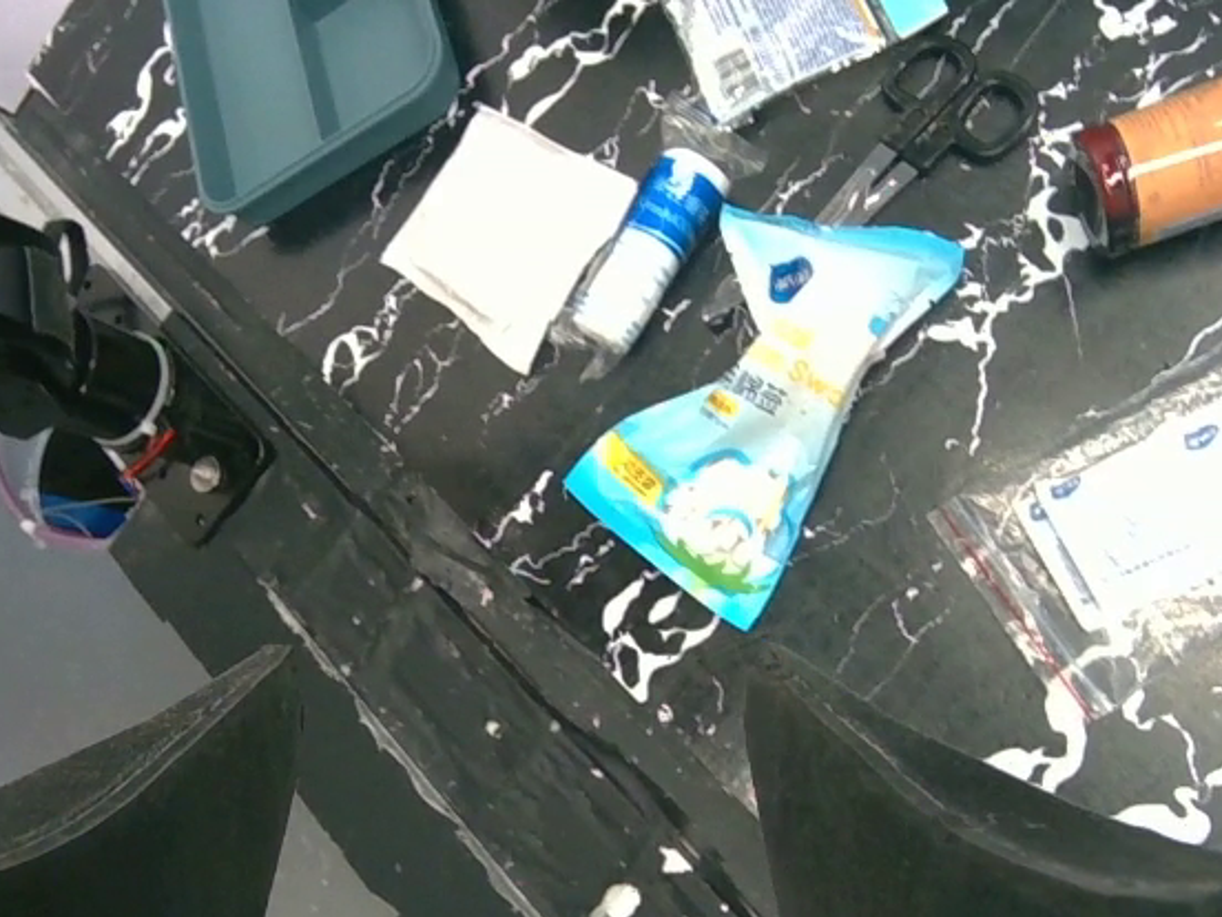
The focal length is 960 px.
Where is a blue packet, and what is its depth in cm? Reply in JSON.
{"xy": [756, 410], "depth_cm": 35.5}
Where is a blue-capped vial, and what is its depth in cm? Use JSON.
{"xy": [651, 222], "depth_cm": 39.5}
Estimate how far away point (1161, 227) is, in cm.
31.4
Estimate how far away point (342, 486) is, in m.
0.483
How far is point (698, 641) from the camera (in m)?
0.389
